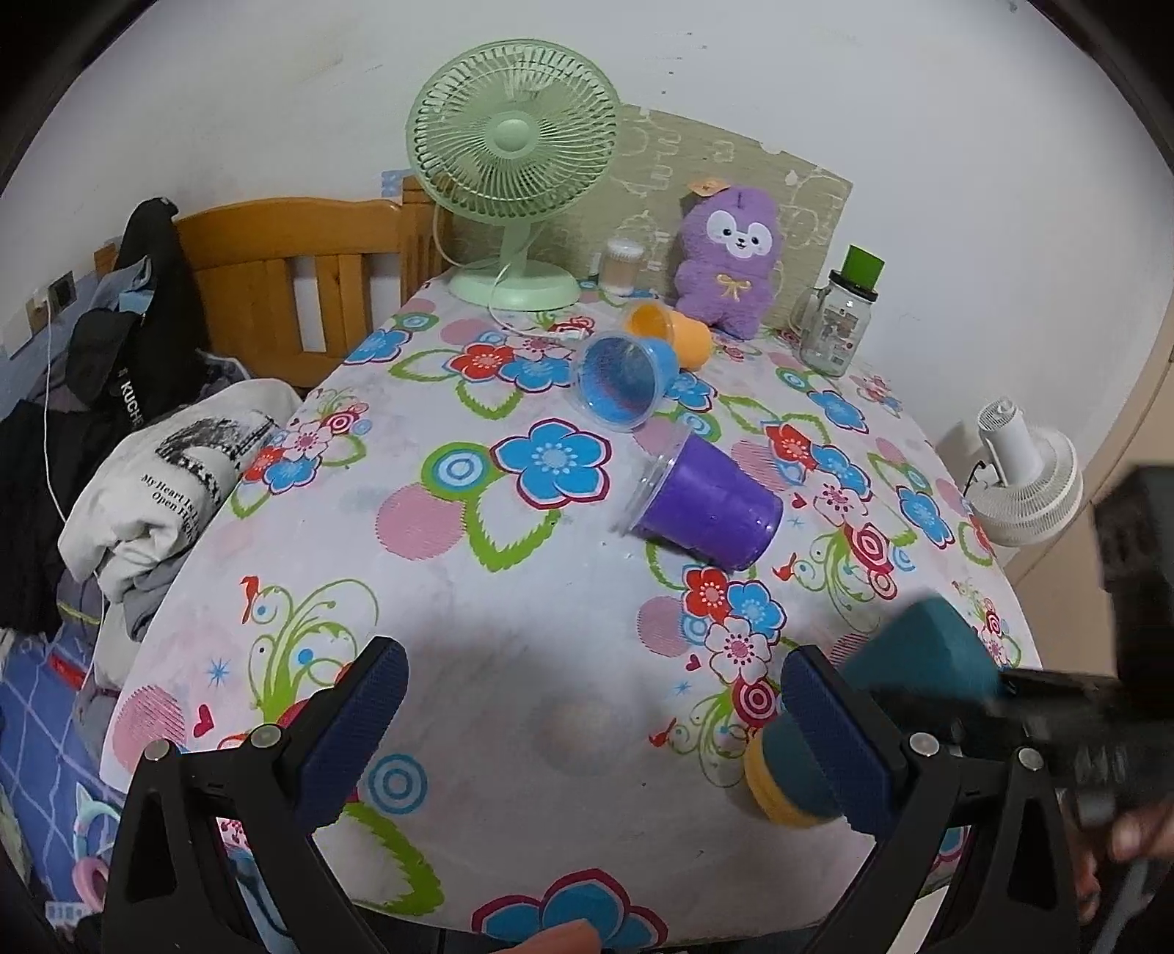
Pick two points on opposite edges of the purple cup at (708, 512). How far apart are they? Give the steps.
Physical size ≈ 6.0 cm
Edge pixels: (691, 553), (731, 458)
Apparent size = √((731 - 691)² + (553 - 458)²) = 103 px
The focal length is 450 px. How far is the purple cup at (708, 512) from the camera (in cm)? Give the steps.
Depth = focal length · physical size / apparent size = 450 · 6.0 / 103 = 26.2 cm
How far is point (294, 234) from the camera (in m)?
0.51
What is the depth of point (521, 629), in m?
0.23
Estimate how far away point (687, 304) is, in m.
0.55
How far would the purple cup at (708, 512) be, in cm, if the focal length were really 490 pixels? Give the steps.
Depth = focal length · physical size / apparent size = 490 · 6.0 / 103 = 28.5 cm
